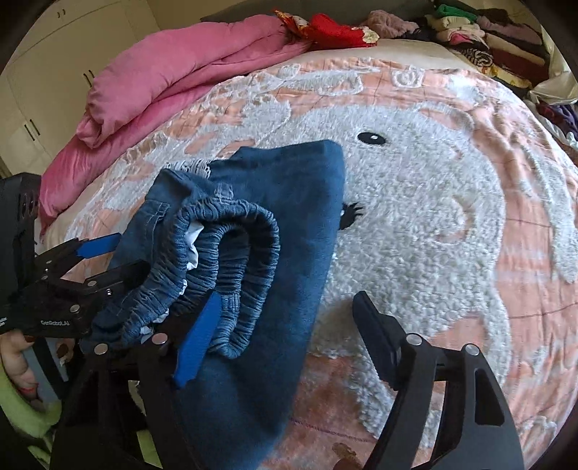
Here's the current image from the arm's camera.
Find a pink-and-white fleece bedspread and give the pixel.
(434, 217)

